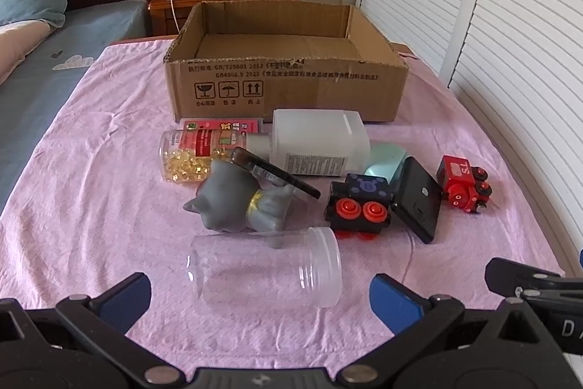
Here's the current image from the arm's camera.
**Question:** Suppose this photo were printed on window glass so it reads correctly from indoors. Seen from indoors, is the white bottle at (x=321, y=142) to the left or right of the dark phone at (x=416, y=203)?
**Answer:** Left.

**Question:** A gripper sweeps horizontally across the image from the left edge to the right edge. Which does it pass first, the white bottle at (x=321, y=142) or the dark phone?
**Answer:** The white bottle.

